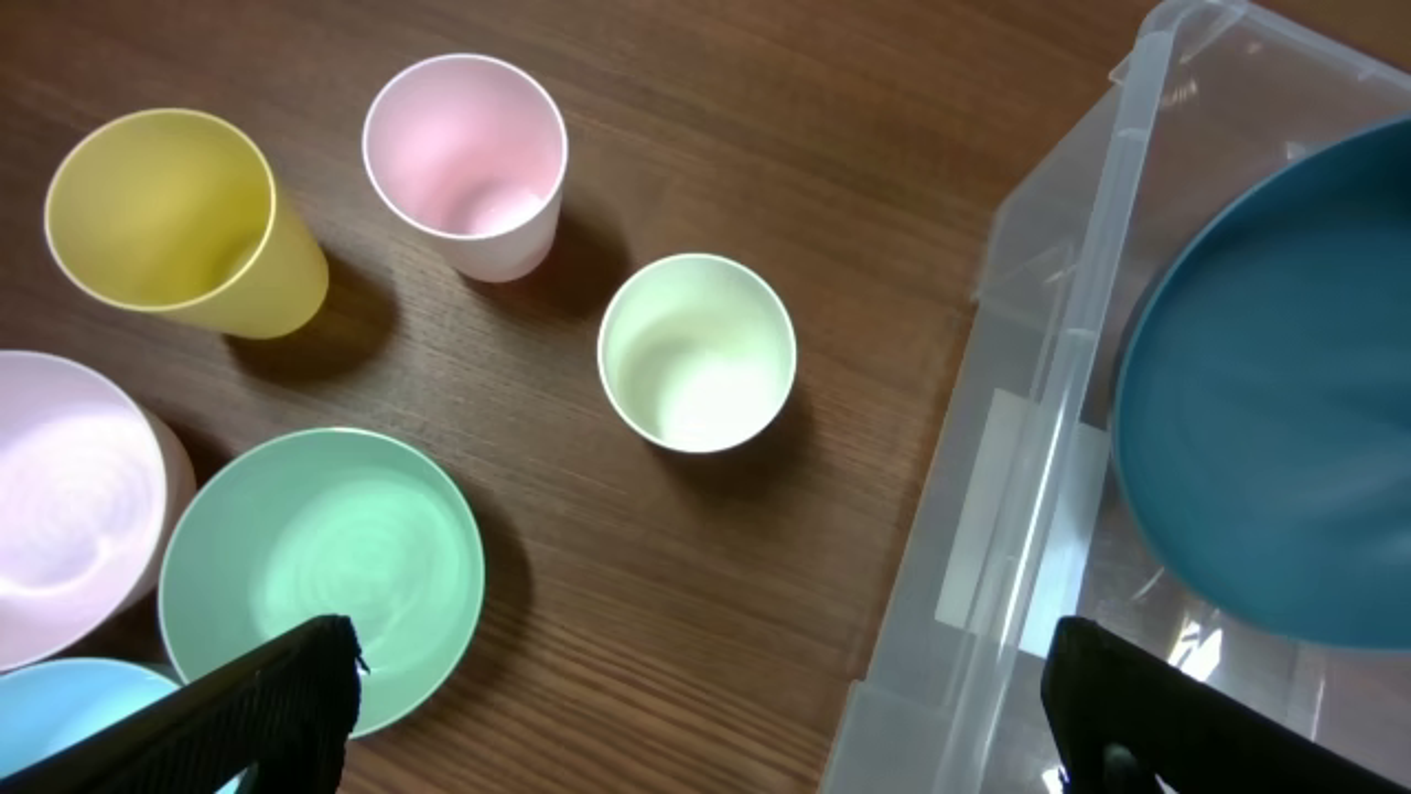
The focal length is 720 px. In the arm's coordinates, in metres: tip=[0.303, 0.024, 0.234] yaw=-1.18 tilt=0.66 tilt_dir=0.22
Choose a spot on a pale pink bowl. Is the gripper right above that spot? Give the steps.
Pale pink bowl: at (95, 466)
Spot straight below the gripper: (632, 568)
Gap right in the image ≈ -0.239 m
Gap up in the image ≈ 0.042 m
Image right, in the arm's axes = (cos(yaw), sin(yaw)) = (cos(-1.18), sin(-1.18)) = (0.381, -0.925)
Image up, in the arm's axes = (-sin(yaw), cos(yaw)) = (0.925, 0.381)
Move = gap right × image right + gap up × image up = -0.239 × (0.381, -0.925) + 0.042 × (0.925, 0.381) = (-0.052, 0.237) m
Goal = tip + move = (0.303, 0.024) + (-0.052, 0.237) = (0.251, 0.261) m
Distance to move = √((-0.052)² + 0.237²) = 0.243 m
Lined up (within 0.02 m)? 0.243 ≥ 0.02, so no
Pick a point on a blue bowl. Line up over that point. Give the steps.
Blue bowl: at (1262, 415)
Spot straight below the gripper: (632, 568)
Gap right in the image ≈ 0.270 m
Gap up in the image ≈ 0.070 m
Image right, in the arm's axes = (cos(yaw), sin(yaw)) = (cos(-1.18), sin(-1.18)) = (0.381, -0.925)
Image up, in the arm's axes = (-sin(yaw), cos(yaw)) = (0.925, 0.381)
Move = gap right × image right + gap up × image up = 0.270 × (0.381, -0.925) + 0.070 × (0.925, 0.381) = (0.168, -0.223) m
Goal = tip + move = (0.303, 0.024) + (0.168, -0.223) = (0.471, -0.199) m
Distance to move = √(0.168² + (-0.223)²) = 0.279 m
Lined up already (within 0.02 m)? 0.279 ≥ 0.02, so no
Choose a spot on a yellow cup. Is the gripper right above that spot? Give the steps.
Yellow cup: at (184, 243)
Spot straight below the gripper: (632, 568)
Gap right in the image ≈ -0.202 m
Gap up in the image ≈ 0.138 m
Image right, in the arm's axes = (cos(yaw), sin(yaw)) = (cos(-1.18), sin(-1.18)) = (0.381, -0.925)
Image up, in the arm's axes = (-sin(yaw), cos(yaw)) = (0.925, 0.381)
Move = gap right × image right + gap up × image up = -0.202 × (0.381, -0.925) + 0.138 × (0.925, 0.381) = (0.051, 0.239) m
Goal = tip + move = (0.303, 0.024) + (0.051, 0.239) = (0.354, 0.263) m
Distance to move = √(0.051² + 0.239²) = 0.244 m
Lined up (within 0.02 m)? 0.244 ≥ 0.02, so no
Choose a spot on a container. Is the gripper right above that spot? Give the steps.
Container: at (1237, 91)
Spot straight below the gripper: (632, 568)
Gap right in the image ≈ 0.254 m
Gap up in the image ≈ 0.209 m
Image right, in the arm's axes = (cos(yaw), sin(yaw)) = (cos(-1.18), sin(-1.18)) = (0.381, -0.925)
Image up, in the arm's axes = (-sin(yaw), cos(yaw)) = (0.925, 0.381)
Move = gap right × image right + gap up × image up = 0.254 × (0.381, -0.925) + 0.209 × (0.925, 0.381) = (0.290, -0.155) m
Goal = tip + move = (0.303, 0.024) + (0.290, -0.155) = (0.593, -0.131) m
Distance to move = √(0.290² + (-0.155)²) = 0.329 m
Lined up (within 0.02 m)? 0.329 ≥ 0.02, so no
